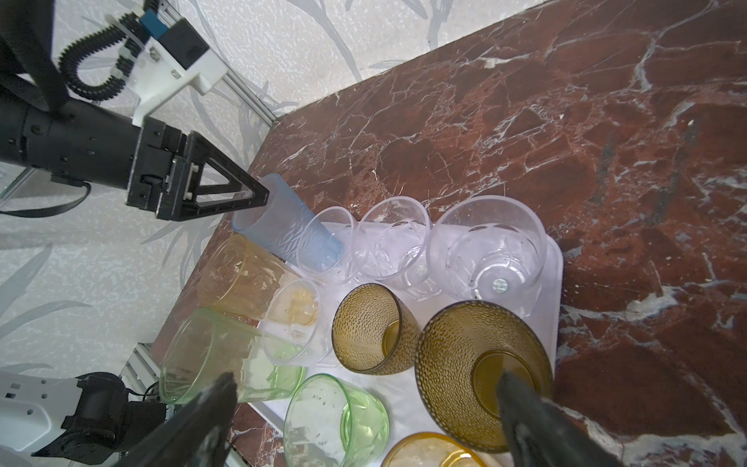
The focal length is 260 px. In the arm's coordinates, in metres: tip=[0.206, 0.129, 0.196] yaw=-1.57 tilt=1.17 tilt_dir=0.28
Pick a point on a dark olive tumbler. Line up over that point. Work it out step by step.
Dark olive tumbler: at (465, 355)
Where the gripper would land: (469, 409)
Offset right in the image ~ 0.002 m
Offset up in the image ~ 0.038 m
Image right, in the arm's axes = (cos(yaw), sin(yaw)) = (cos(-1.57), sin(-1.57)) = (0.001, -1.000)
Image up, in the arm's axes = (-sin(yaw), cos(yaw)) = (1.000, 0.001)
Move = offset right * image right + offset up * image up = 0.002 * (0.001, -1.000) + 0.038 * (1.000, 0.001) = (0.038, -0.002) m
Goal = tip + move = (0.206, 0.129) + (0.038, -0.002) = (0.244, 0.127) m
Distance to move = sqrt(0.038**2 + (-0.002)**2) = 0.038 m
Lined up before the move (within 0.02 m)? 0.038 >= 0.02, so no
